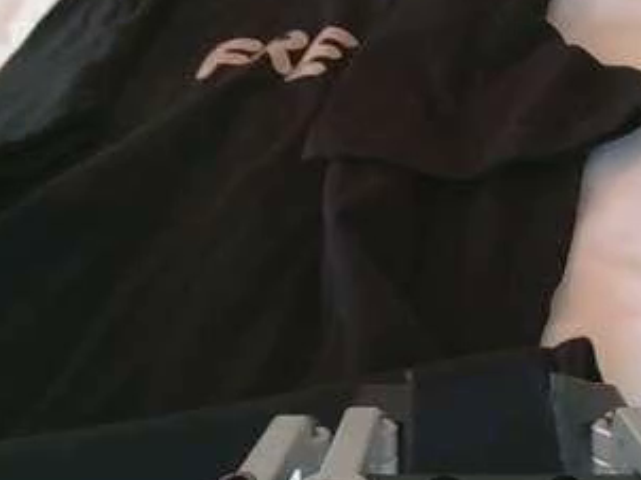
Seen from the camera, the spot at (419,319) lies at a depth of 315 millimetres.
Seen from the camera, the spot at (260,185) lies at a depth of 439 millimetres.
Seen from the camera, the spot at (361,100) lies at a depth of 431 millimetres.
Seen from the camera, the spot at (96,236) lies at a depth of 453 millimetres.
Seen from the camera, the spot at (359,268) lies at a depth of 342 millimetres.
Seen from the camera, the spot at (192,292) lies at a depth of 402 millimetres.
